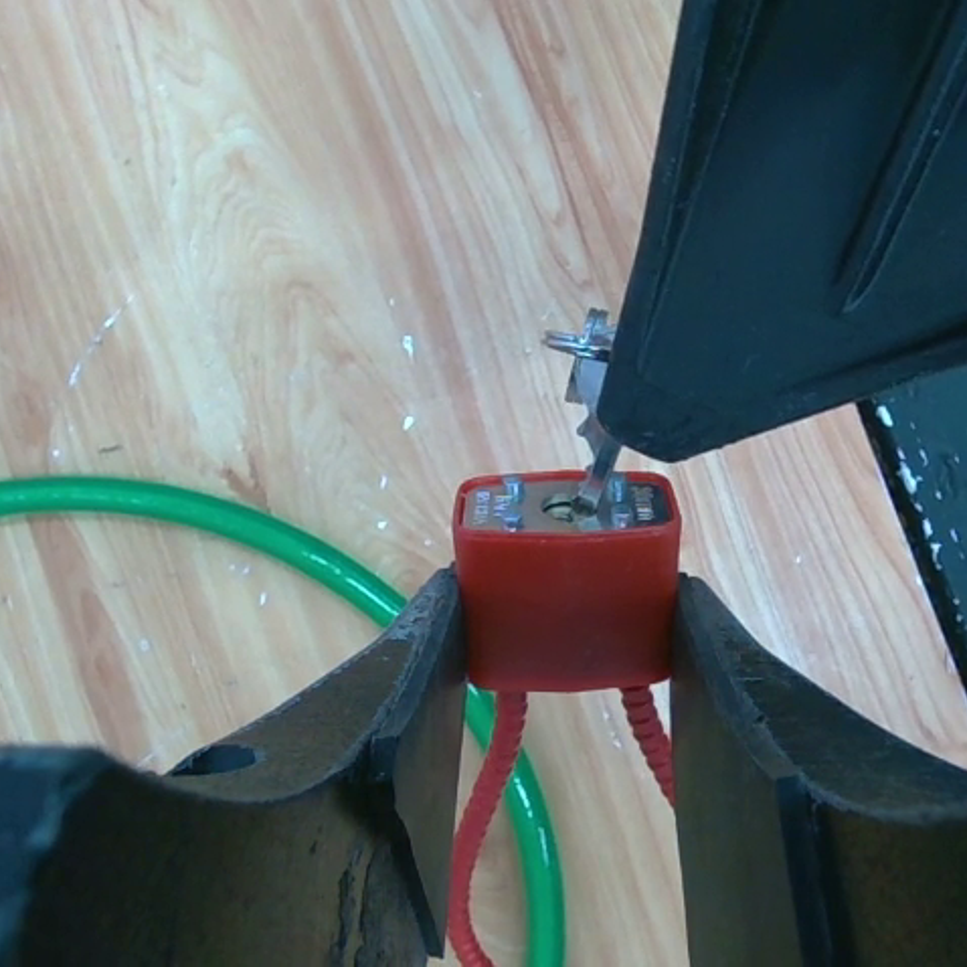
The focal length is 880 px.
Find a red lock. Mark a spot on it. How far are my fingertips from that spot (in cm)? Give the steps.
Where the fingertips would meet: at (573, 592), depth ≈ 14.9 cm
Red lock: at (569, 573), depth ≈ 12.5 cm
Ahead = object depth - fingertip depth = 12.5 - 14.9 = -2.4 cm
Right of the fingertips ≈ 0.0 cm
Down from the fingertips ≈ -0.5 cm
Total distance = sqrt(ahead^2 + right^2 + down^2) = sqrt((-2.4)^2 + 0.0^2 + (-0.5)^2) = 2.5 cm
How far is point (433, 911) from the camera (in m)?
0.10
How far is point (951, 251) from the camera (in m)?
0.09
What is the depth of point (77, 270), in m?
0.29
